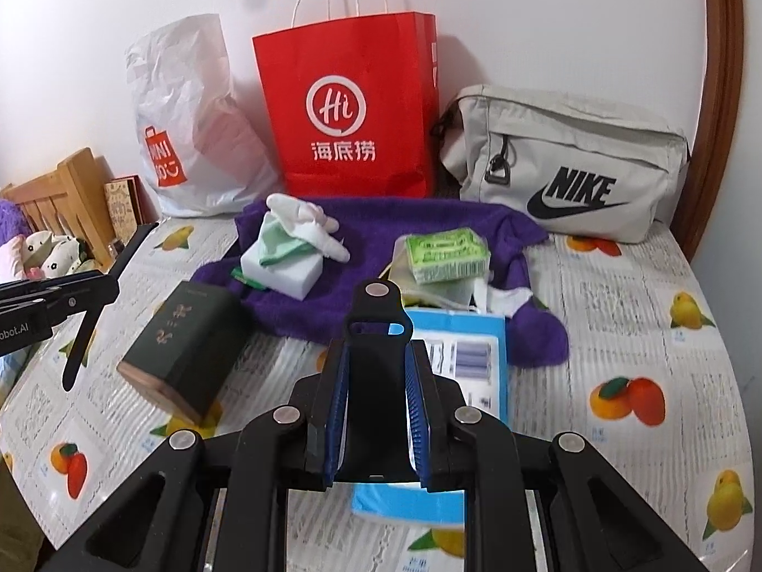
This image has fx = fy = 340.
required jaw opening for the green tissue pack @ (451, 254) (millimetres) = 76
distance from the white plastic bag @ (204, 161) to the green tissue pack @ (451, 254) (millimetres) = 369
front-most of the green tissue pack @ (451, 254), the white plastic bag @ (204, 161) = green tissue pack
